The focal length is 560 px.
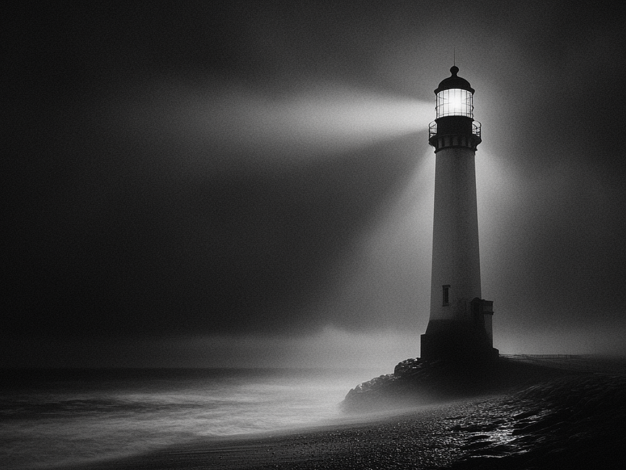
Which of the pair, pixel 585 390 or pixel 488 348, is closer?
pixel 585 390

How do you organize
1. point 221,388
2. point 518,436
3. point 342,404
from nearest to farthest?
point 518,436, point 342,404, point 221,388

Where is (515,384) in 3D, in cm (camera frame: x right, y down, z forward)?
(609, 450, 1682)

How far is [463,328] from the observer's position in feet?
67.7

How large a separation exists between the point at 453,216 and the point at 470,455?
13.9 m

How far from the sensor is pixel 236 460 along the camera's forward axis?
10.5 meters

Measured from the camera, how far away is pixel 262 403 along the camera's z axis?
98.1ft

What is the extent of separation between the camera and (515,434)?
922cm

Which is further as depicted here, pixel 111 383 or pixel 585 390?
pixel 111 383

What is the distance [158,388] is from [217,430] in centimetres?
2876

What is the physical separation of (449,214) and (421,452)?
13.5 metres

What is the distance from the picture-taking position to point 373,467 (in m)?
8.30

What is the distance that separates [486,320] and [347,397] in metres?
6.70

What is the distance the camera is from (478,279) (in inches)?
837

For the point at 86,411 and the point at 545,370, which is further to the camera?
the point at 86,411

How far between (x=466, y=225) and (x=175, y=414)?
600 inches

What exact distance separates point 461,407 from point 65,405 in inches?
915

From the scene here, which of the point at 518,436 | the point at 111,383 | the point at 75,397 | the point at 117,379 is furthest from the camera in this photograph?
the point at 117,379

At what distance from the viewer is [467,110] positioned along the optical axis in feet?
71.9

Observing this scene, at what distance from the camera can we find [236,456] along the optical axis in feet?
36.4

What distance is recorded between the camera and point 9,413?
2562 cm

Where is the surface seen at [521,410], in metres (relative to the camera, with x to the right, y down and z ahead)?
(4.30, 3.62, 11.55)

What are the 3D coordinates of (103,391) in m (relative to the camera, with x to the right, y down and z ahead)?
(-15.75, 11.78, 41.47)
